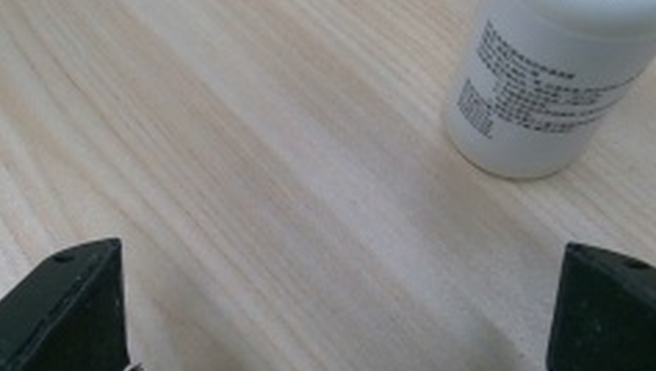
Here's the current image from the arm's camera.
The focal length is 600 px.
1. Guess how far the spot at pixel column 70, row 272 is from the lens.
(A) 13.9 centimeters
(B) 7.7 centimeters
(B) 7.7 centimeters
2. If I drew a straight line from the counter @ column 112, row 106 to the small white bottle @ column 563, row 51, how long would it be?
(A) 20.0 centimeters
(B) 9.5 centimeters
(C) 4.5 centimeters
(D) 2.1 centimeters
(B) 9.5 centimeters
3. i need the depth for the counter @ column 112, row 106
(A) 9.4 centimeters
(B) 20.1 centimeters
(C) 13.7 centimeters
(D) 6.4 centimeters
(C) 13.7 centimeters
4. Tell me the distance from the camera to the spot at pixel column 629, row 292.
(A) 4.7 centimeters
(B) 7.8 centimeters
(B) 7.8 centimeters
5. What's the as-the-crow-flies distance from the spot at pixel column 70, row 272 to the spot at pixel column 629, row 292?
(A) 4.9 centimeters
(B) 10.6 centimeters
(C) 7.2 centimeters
(C) 7.2 centimeters
